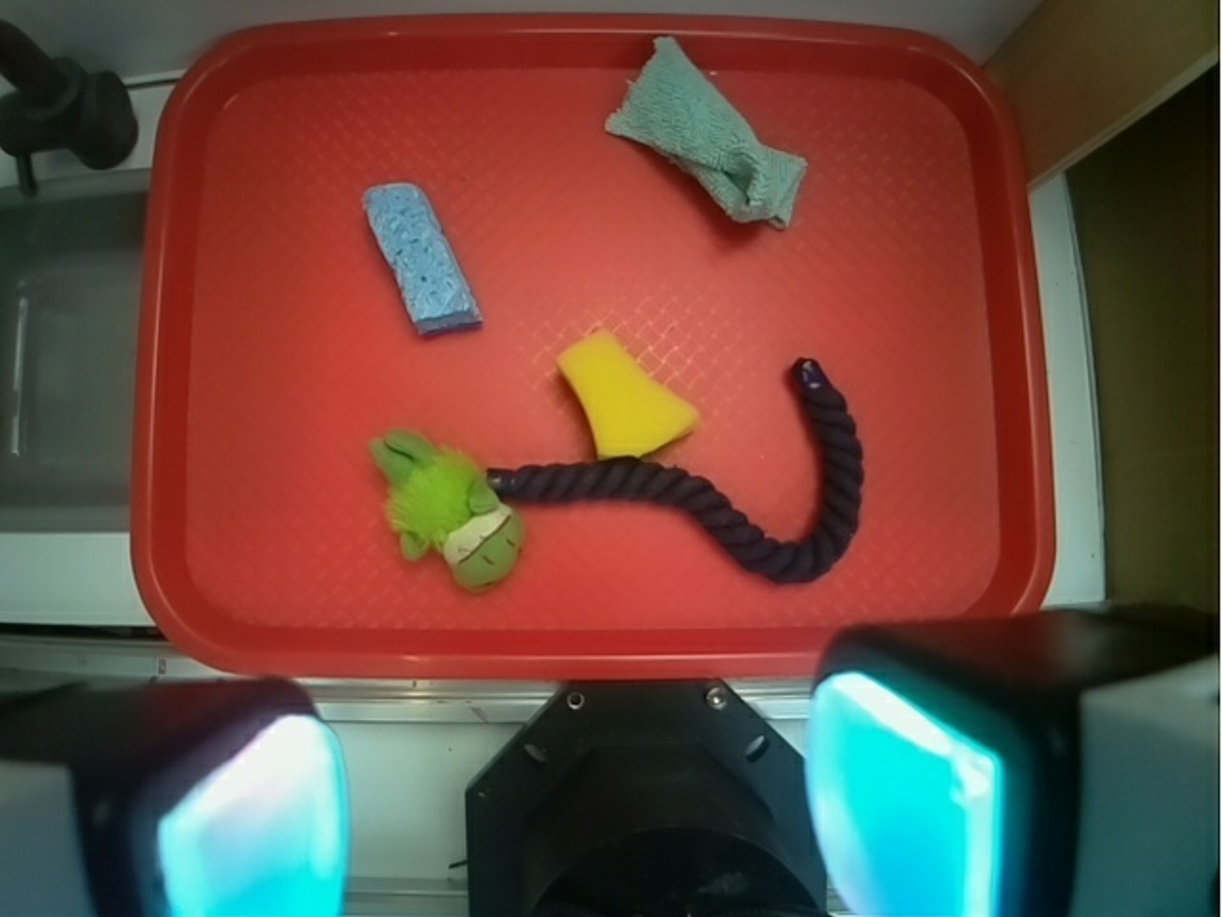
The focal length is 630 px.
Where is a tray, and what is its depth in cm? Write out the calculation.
Location: (287, 421)
Endpoints: (140, 346), (1041, 346)
Size in pixels = 1041 - 140 = 901 px
Physical size ≈ 39.4 cm
Distance from the camera = focal length × physical size / size in pixels = 630 × 39.4 / 901 = 27.5 cm
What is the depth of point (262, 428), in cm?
26.6
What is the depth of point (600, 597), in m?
0.264
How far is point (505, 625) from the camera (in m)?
0.262
